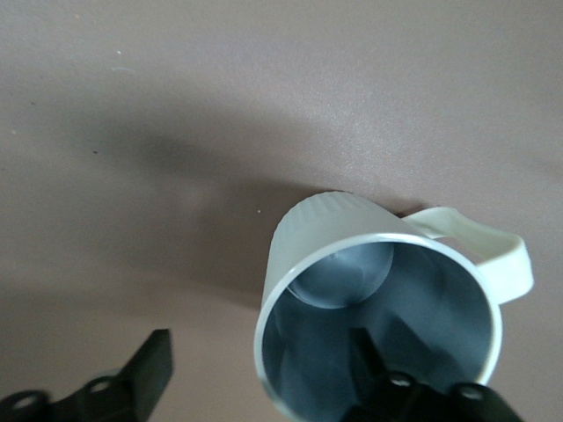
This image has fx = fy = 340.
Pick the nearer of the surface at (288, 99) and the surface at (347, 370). The surface at (347, 370), I think.
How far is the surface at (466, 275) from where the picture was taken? Estimated at 11.6 centimetres.
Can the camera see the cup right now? Yes
